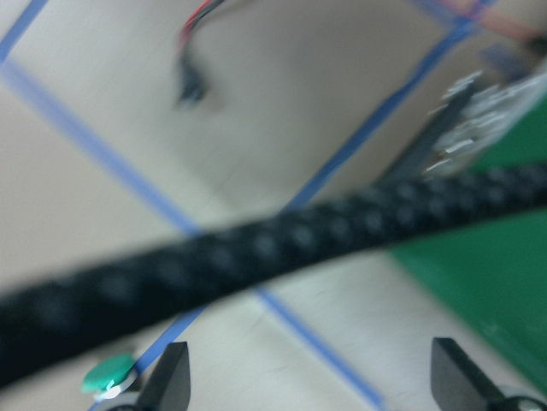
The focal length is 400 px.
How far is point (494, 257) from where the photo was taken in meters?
0.21

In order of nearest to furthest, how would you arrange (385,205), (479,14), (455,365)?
(455,365)
(385,205)
(479,14)

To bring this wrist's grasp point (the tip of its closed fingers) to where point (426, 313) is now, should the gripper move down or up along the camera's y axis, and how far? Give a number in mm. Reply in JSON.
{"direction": "down", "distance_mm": 21}

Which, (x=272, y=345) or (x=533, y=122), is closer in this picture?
(x=533, y=122)

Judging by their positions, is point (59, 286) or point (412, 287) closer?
point (59, 286)

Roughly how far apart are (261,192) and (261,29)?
0.379 feet

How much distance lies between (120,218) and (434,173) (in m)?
0.23

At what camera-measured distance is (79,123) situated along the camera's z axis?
0.30m

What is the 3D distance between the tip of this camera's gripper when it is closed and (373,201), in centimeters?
8.3

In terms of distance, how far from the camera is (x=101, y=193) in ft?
0.99

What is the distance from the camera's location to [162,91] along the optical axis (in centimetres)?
29.1

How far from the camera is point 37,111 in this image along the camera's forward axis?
0.30 metres

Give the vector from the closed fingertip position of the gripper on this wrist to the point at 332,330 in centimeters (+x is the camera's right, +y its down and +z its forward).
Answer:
(3.0, 3.5, 13.9)

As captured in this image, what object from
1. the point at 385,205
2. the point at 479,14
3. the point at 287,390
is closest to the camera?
the point at 385,205

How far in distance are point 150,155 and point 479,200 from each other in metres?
0.22

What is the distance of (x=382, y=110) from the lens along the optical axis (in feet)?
0.92

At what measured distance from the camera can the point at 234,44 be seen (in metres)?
0.28

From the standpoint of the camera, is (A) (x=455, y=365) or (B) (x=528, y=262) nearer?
(A) (x=455, y=365)

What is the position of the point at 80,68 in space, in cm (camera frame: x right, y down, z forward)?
(-14.5, -10.4, 29.5)

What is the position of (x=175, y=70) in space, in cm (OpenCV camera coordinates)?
(-7.3, -9.9, 28.9)

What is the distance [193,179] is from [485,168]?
0.632 ft

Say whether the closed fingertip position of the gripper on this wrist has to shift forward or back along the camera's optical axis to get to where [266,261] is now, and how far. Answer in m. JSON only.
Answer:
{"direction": "forward", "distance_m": 0.024}

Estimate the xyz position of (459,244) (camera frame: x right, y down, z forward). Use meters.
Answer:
(0.099, 0.020, 0.213)

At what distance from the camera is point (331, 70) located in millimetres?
281

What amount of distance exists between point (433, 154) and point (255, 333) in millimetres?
182

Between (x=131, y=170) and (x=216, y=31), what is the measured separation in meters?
0.12

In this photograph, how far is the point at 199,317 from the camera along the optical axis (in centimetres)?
30.7
